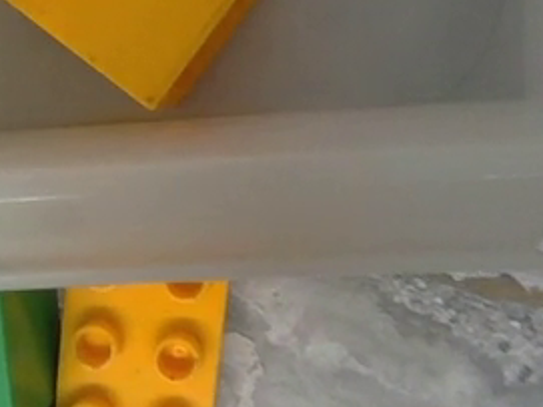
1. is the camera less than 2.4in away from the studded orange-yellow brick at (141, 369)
No
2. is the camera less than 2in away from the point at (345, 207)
No
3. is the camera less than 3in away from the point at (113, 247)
No
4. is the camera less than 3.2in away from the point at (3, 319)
No
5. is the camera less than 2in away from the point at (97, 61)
No
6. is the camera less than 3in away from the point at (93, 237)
No
